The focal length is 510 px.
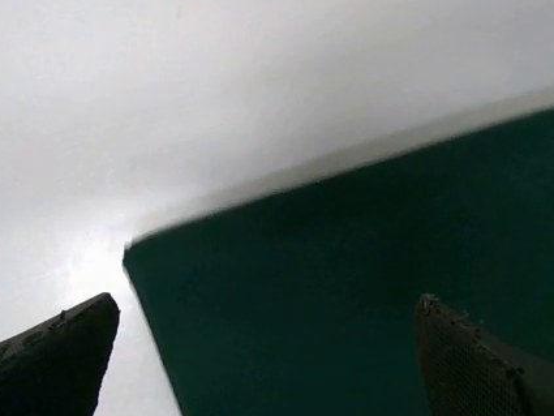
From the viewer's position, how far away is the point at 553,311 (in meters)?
0.266

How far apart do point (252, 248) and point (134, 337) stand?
0.082 m

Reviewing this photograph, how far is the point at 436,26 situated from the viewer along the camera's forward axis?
0.266m

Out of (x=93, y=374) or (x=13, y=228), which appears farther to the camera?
(x=13, y=228)

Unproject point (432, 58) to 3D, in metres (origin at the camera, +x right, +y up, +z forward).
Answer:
(0.080, 0.077, 0.267)

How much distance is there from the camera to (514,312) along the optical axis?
26.6 cm

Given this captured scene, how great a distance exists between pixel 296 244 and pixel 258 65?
0.094 metres

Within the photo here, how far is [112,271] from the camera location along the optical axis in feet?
0.902

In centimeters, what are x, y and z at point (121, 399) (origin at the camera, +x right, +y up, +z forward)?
(-8.7, -10.7, 27.9)

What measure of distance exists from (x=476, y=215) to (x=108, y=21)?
0.214 meters

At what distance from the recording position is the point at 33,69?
0.270 meters

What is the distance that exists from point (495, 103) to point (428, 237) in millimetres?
78

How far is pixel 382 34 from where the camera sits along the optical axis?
26.7cm

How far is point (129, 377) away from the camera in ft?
0.913

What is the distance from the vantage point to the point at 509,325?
26.6 cm

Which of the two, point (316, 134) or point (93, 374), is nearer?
point (93, 374)

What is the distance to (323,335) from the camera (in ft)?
0.875

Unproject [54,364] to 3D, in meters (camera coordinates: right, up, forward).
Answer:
(-0.048, -0.033, 0.107)

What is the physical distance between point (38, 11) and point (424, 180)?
0.708 feet

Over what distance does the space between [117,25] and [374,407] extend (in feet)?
0.792
